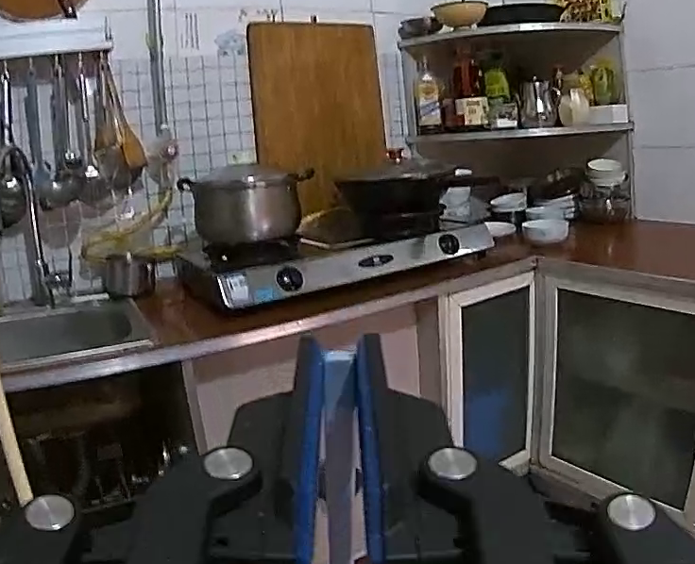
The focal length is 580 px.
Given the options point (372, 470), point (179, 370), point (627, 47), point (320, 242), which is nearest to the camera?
point (372, 470)

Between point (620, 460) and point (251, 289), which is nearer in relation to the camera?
point (251, 289)

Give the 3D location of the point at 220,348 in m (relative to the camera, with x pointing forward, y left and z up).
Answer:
(1.042, 0.229, -0.124)

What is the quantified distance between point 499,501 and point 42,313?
1378 millimetres

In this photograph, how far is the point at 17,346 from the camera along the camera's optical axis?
3.388 feet

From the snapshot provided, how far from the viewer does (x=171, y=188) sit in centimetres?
149.2

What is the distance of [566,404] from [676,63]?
1.069 meters

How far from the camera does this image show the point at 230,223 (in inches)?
49.02

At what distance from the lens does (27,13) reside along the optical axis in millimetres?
1210

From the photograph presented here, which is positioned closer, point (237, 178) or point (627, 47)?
point (237, 178)

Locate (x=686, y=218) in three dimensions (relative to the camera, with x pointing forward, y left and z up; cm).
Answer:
(159.9, -106.1, 16.7)

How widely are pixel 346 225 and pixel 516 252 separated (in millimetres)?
456

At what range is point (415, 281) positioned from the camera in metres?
1.304

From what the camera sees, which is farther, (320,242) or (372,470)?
(320,242)

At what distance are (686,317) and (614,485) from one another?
1.788 feet

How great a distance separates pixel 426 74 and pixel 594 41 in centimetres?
58.4

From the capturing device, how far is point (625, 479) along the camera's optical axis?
1.359 meters

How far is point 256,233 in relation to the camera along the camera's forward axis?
1254mm

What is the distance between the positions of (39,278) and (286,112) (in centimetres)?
83.5

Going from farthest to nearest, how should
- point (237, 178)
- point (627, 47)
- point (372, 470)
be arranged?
point (627, 47), point (237, 178), point (372, 470)

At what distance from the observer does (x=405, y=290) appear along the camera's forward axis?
1.262 meters

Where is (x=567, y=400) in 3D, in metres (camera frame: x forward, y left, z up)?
(1.489, -0.592, -0.335)

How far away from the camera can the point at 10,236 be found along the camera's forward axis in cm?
130.5
